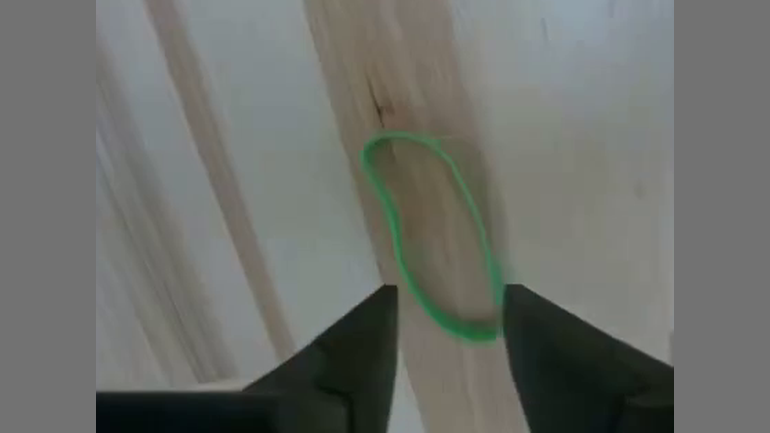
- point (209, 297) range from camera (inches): 6.1
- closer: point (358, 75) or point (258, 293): point (358, 75)
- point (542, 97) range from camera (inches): 5.0
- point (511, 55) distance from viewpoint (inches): 4.9
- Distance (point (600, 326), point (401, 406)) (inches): 2.9
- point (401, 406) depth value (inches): 6.3
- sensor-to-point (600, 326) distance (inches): 5.7
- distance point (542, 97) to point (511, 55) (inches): 0.6
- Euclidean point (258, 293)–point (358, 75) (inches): 3.1
